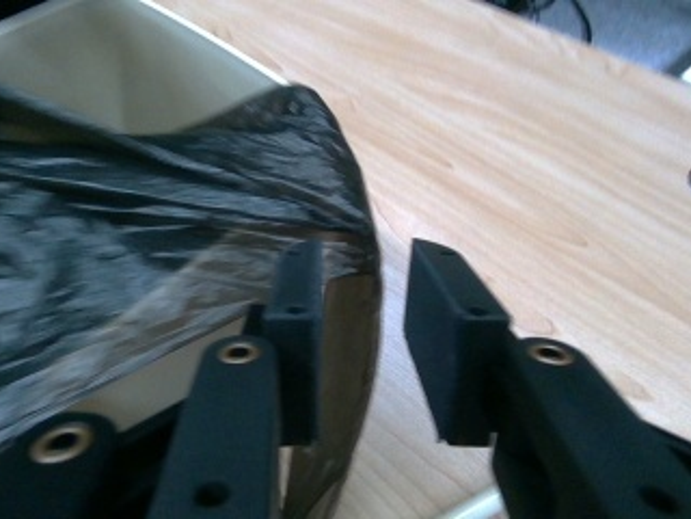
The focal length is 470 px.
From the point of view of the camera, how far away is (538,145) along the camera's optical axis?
1.109ft

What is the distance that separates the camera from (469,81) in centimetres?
38.3

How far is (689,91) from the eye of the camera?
0.366 metres

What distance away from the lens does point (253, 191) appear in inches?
4.94

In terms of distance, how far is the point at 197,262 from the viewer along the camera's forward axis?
120 mm

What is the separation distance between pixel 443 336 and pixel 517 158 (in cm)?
28.1

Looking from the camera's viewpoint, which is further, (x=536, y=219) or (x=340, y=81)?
(x=340, y=81)

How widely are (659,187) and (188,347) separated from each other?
0.327 meters

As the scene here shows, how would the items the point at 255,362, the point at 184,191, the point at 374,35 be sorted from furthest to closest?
the point at 374,35, the point at 184,191, the point at 255,362

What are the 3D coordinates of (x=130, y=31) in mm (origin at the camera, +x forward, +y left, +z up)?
(200, 95, 100)

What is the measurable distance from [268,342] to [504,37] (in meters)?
0.426

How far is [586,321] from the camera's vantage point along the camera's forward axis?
26.1cm

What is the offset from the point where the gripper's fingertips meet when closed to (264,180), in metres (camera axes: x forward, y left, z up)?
(0.015, 0.025, 0.030)

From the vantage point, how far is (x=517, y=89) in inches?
14.76

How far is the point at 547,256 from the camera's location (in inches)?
11.23

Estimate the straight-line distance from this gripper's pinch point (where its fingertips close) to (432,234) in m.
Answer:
0.192

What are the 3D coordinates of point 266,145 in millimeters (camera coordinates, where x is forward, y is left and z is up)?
(135, 23, 33)

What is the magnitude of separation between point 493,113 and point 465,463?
25.3 cm

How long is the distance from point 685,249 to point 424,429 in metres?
0.192

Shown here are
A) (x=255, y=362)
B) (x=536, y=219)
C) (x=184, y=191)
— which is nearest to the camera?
(x=255, y=362)

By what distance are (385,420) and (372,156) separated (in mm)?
185

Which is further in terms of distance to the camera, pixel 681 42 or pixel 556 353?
pixel 681 42

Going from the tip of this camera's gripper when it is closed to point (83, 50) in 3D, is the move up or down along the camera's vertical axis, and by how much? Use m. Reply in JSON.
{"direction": "up", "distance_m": 0.103}

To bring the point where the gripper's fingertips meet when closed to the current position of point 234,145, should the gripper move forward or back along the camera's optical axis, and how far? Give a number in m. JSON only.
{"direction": "forward", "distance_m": 0.022}

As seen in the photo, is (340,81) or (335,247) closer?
(335,247)

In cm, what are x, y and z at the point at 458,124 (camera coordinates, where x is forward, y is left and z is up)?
(35.3, -8.4, 10.0)

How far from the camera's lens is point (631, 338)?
25.5 cm
